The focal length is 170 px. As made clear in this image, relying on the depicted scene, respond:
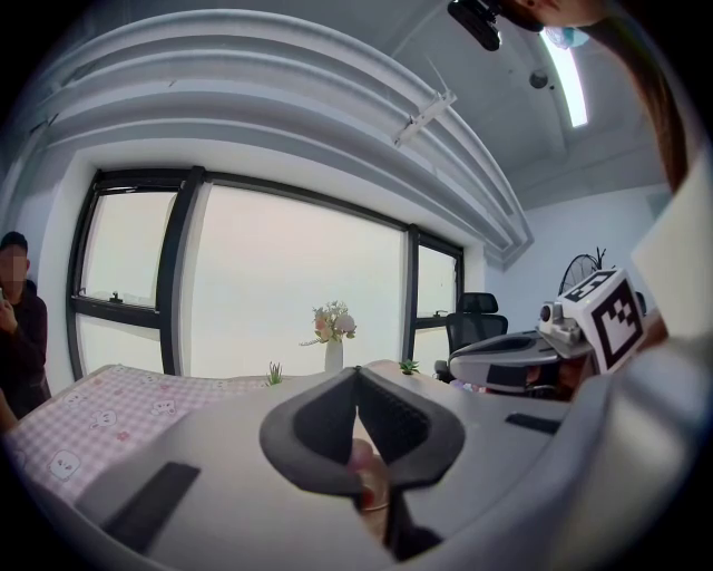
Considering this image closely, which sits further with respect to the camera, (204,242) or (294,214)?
(294,214)

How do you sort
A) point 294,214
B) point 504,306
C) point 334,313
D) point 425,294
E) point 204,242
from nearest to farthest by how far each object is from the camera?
point 334,313 < point 204,242 < point 294,214 < point 425,294 < point 504,306

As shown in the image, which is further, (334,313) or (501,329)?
(501,329)

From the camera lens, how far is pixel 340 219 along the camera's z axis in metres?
1.21

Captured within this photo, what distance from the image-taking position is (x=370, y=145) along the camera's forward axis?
889mm

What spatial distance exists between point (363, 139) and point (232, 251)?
1054 millimetres

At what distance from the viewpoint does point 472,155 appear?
31.15 inches

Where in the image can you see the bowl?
(370,486)

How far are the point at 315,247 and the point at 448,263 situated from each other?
1501 millimetres

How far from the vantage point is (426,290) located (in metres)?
1.58

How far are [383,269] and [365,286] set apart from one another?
22.7cm

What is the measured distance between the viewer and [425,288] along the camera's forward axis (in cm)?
157.6

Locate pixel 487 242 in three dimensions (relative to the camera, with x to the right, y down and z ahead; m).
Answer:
(1.720, -0.553, 1.854)

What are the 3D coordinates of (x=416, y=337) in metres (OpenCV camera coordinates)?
(0.553, 0.490, 1.474)

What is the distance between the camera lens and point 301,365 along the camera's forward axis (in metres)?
1.03

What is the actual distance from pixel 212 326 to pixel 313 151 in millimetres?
1157

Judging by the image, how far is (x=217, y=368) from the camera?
2.585 feet

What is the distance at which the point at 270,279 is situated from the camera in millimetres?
975
